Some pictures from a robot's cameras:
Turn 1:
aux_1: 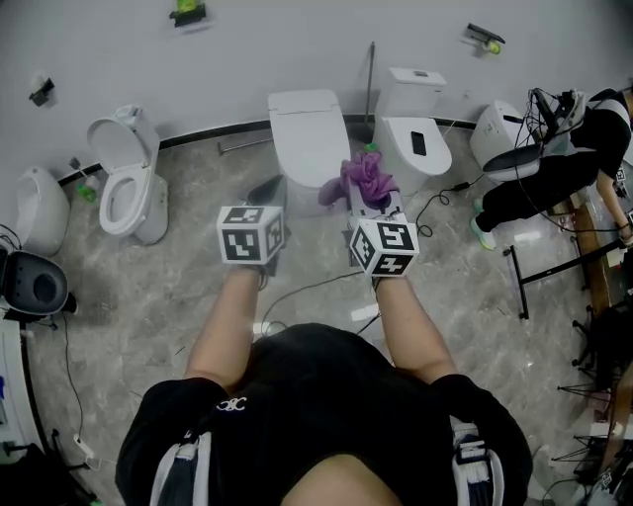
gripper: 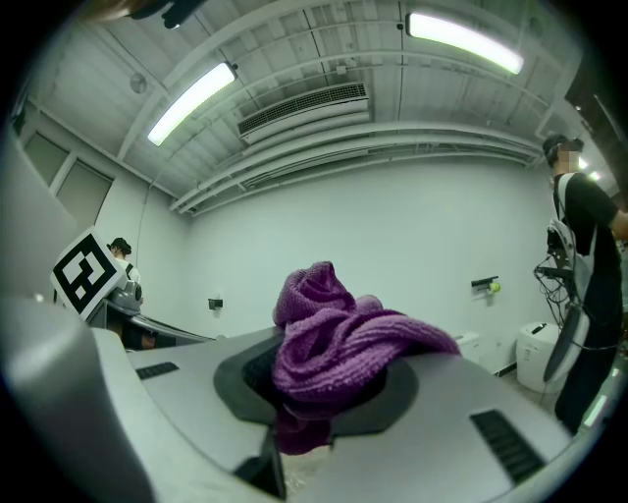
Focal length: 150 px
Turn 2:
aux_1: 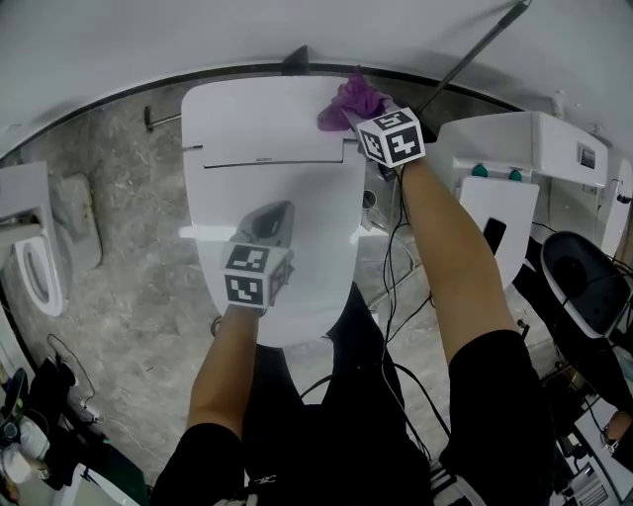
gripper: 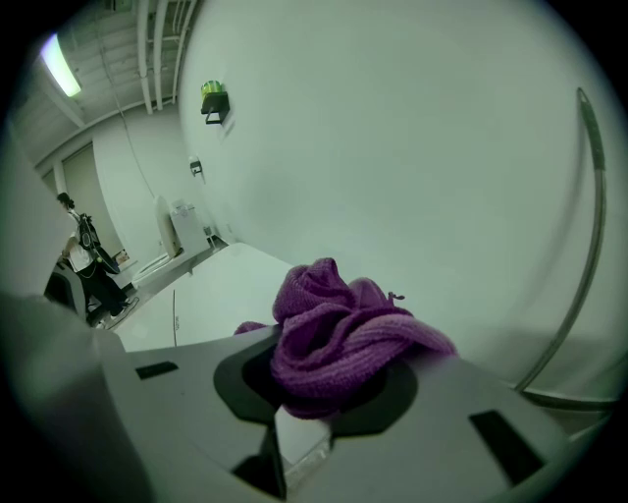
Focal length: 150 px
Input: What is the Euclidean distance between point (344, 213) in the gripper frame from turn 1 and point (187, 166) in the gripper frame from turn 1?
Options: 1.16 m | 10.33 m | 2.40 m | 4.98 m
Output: 2.40 m
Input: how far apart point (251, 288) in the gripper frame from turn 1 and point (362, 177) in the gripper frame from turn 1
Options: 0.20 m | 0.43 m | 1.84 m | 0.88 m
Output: 1.84 m
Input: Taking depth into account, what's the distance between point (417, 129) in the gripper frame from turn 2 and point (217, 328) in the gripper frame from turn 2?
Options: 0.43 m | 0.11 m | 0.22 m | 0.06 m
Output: 0.43 m
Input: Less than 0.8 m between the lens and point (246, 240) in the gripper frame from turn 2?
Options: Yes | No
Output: No
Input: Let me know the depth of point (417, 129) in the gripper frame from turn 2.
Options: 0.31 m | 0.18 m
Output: 0.18 m
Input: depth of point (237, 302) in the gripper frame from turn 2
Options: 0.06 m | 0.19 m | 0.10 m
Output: 0.19 m
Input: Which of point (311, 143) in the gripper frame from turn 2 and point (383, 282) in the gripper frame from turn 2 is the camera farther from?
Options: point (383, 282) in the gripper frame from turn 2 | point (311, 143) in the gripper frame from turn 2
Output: point (383, 282) in the gripper frame from turn 2
